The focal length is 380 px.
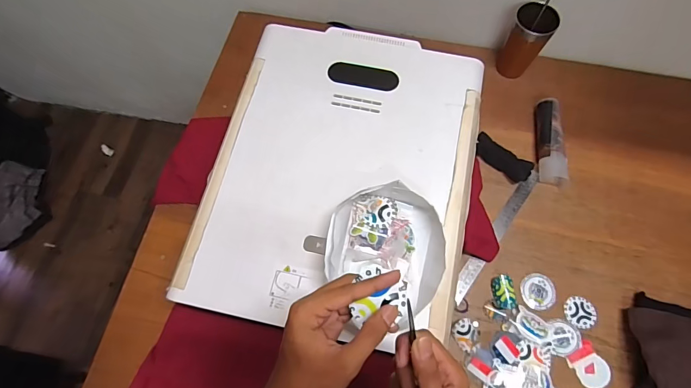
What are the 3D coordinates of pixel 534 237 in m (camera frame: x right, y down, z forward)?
(0.361, 0.082, 0.717)

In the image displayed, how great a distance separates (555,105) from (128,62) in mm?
1925

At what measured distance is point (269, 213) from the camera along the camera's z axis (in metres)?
0.58

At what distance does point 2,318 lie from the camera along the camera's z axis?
1494 millimetres

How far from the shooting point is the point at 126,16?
1780mm

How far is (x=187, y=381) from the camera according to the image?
607mm

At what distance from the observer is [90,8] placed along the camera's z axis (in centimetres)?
166.3

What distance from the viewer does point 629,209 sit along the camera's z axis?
2.402 ft

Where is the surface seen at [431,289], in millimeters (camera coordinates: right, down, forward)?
(120, 134, 527)

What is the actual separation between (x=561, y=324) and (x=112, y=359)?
783mm

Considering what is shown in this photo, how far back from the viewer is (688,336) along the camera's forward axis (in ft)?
1.96

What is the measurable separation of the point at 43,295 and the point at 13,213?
1.308 ft

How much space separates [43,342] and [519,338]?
1633mm

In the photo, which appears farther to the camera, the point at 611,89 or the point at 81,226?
the point at 81,226

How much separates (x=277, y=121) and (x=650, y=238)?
72.8cm

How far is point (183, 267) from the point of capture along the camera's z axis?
1.821 ft

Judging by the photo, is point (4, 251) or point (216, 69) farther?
point (4, 251)

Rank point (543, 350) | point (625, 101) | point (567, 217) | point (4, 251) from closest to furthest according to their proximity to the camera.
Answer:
point (543, 350)
point (567, 217)
point (625, 101)
point (4, 251)

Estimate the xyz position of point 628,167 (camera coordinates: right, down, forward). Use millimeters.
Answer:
(578, -55, 763)

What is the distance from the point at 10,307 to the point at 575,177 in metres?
1.98

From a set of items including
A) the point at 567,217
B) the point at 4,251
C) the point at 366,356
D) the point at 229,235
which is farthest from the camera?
the point at 4,251

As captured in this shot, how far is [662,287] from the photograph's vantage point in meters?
0.68
